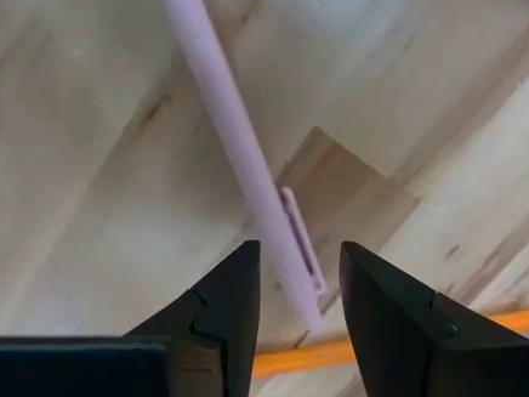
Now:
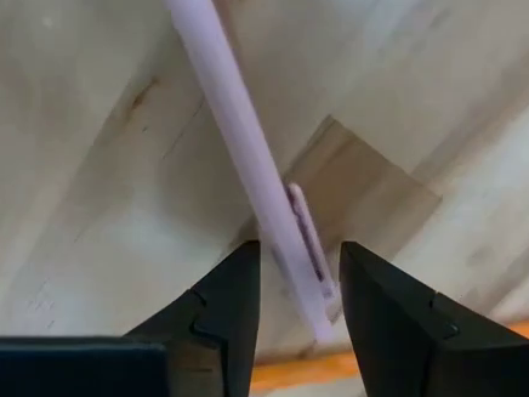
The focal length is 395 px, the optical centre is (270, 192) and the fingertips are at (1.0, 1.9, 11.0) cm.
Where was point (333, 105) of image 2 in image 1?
[318, 116]
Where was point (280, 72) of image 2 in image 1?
[273, 90]
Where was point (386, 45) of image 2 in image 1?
[364, 66]
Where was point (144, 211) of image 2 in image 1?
[152, 213]
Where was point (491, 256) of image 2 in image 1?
[467, 252]
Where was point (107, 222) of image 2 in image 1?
[119, 222]
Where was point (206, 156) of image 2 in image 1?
[209, 163]
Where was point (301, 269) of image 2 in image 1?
[293, 264]
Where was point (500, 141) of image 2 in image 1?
[467, 149]
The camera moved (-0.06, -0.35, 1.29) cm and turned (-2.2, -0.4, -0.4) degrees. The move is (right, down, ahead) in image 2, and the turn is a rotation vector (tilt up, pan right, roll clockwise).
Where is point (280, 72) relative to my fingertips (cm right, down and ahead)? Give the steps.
Match in image 1: (273, 90)
Lens distortion: small
Without the rotation = (273, 90) rotated by (2.2, 0.4, 0.4) degrees = (277, 74)
Parallax in x = 277 - 280 = -3 px, too small to triangulate
Depth ≈ 9.0 cm
Right of the camera = (x - centre x) · depth / focal length = (280 - 270) · 9.0 / 395 = 0.2 cm
Down from the camera = (y - centre y) · depth / focal length = (72 - 192) · 9.0 / 395 = -2.7 cm
Offset = (right, down, depth) - fingertips = (0.2, -2.7, 9.0) - (1.0, 1.9, 11.0) = (-0.8, -4.6, -2.0) cm
Between the fingers? no
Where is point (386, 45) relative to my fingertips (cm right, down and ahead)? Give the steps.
Match in image 1: (364, 66)
Lens distortion: small
Without the rotation = (364, 66) rotated by (2.2, 0.4, 0.4) degrees = (369, 50)
Parallax in x = 369 - 386 = -17 px
Pixels from centre = 369 - 270 = 99 px
Depth = (focal length · move right - pixels from centre · move ahead) / parallax = (395 · (-0.06) - 99 · 1.29) / (-17) = (-23.7 - 127.71) / (-17) = -151.41 / (-17) = 8.9 cm
Right of the camera = (x - centre x) · depth / focal length = (386 - 270) · 8.9 / 395 = 2.6 cm
Down from the camera = (y - centre y) · depth / focal length = (45 - 192) · 8.9 / 395 = -3.3 cm
Offset = (right, down, depth) - fingertips = (2.6, -3.3, 8.9) - (1.0, 1.9, 11.0) = (1.6, -5.2, -2.1) cm
Between the fingers? no
